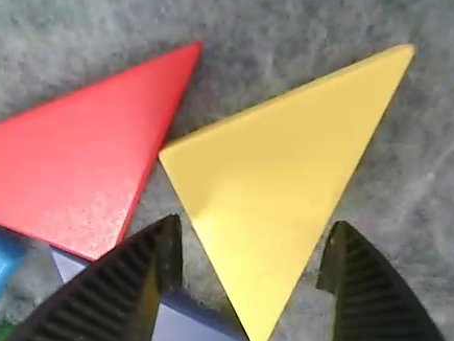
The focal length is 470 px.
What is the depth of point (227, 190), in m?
0.13
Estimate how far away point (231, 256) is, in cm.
13.5
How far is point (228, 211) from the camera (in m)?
0.13
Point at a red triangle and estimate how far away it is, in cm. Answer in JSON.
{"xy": [73, 159], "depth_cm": 13.0}
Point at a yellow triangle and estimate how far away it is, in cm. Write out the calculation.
Pixel: (281, 179)
Endpoints: (199, 128), (338, 201)
Apparent size = sqrt((338 - 199)^2 + (201 - 128)^2) = 157 px
Real size ≈ 4.2 cm
Distance from the camera = focal length * real size / apparent size = 470 * 4.2 / 157 = 12.6 cm
